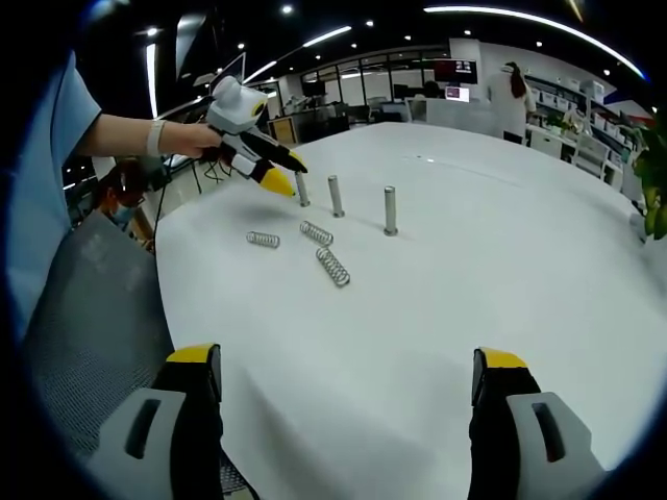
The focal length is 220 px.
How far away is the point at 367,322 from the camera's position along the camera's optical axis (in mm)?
172

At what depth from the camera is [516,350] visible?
12.1 centimetres

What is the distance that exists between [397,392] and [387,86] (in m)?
6.23

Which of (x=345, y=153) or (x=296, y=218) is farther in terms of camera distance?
(x=345, y=153)

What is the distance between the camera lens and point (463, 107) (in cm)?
85.0

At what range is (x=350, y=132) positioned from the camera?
85.8 centimetres

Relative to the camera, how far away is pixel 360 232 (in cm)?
26.8

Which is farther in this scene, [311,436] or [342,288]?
[342,288]

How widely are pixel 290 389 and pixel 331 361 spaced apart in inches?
1.48

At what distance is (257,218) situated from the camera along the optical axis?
344 mm

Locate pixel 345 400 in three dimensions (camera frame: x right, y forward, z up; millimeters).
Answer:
(2, 125, -99)

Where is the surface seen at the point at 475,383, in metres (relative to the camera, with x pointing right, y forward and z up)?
(0.056, 0.068, -0.055)

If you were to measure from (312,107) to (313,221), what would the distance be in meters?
5.42

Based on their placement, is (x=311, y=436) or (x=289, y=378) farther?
(x=289, y=378)

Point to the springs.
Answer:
[334, 266]

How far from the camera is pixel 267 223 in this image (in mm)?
324

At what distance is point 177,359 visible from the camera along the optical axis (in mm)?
63

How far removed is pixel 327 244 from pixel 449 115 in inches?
45.25
